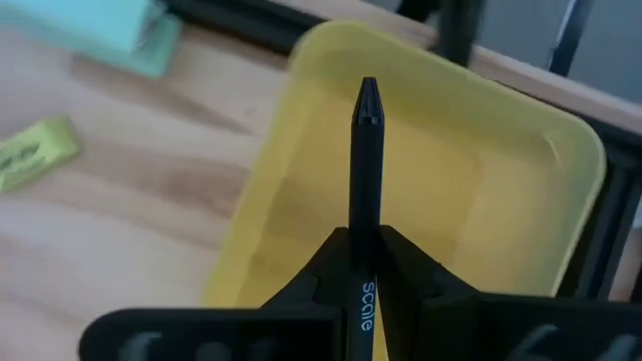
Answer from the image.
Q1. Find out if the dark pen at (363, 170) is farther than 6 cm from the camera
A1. Yes

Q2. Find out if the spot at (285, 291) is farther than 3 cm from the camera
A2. Yes

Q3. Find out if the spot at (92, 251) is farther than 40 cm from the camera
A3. No

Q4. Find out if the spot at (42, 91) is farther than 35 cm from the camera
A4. No

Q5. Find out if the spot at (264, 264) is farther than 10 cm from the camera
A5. Yes

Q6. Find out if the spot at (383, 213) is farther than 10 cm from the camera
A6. Yes

